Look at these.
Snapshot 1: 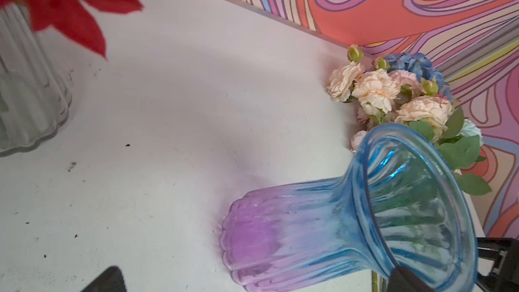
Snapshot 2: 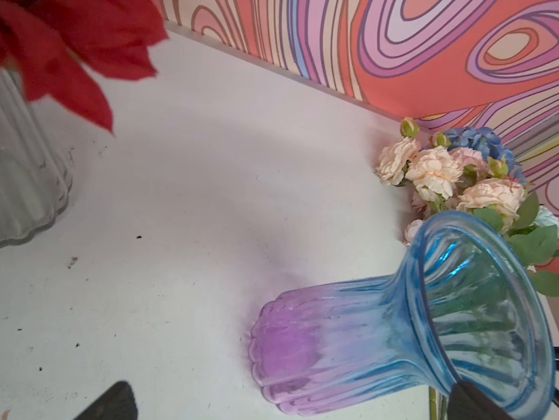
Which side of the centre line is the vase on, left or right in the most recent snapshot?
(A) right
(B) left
(A)
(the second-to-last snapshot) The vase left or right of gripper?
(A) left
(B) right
(B)
